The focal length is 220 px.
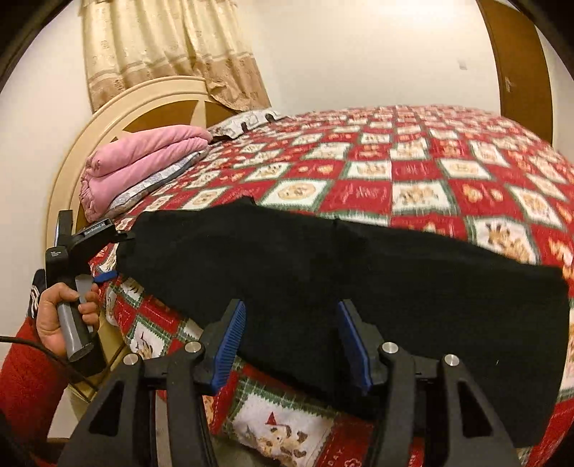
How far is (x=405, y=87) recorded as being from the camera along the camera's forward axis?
1505 millimetres

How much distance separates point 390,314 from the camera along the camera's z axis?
12.8cm

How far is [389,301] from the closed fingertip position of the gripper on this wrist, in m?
0.067

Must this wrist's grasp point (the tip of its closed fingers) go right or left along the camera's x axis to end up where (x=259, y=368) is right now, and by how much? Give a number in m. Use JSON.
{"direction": "left", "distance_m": 0.021}

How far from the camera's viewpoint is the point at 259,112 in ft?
3.964

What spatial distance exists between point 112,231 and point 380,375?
336mm

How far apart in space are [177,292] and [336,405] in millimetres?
183

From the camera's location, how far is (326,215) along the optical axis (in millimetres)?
244

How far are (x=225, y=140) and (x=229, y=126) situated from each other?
84mm

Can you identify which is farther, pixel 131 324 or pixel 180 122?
pixel 180 122

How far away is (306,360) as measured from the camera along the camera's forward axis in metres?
0.124

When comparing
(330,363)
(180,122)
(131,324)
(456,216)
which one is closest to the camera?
(330,363)

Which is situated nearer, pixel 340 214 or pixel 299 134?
pixel 340 214

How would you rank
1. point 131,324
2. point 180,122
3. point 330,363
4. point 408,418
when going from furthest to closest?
point 180,122
point 131,324
point 330,363
point 408,418

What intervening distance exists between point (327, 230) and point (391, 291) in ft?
0.265

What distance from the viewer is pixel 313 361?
12.3 centimetres

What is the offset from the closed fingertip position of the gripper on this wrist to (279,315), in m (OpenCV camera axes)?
(-0.008, 0.013, 0.024)

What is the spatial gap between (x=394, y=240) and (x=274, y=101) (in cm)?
228.9

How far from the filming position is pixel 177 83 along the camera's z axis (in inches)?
36.74

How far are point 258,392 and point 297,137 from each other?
0.664m

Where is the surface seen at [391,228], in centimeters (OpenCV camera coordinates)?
(9.3, -1.7, 18.5)

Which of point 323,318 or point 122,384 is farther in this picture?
point 323,318

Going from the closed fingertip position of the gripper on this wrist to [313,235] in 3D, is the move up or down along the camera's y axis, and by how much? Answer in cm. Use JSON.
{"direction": "up", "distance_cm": 4.7}

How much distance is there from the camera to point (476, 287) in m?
0.115

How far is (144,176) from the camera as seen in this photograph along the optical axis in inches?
23.64

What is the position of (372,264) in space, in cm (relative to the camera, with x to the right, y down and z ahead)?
(6.4, 1.3, 16.0)

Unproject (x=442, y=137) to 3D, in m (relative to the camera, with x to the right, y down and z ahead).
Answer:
(0.373, -0.267, 0.391)
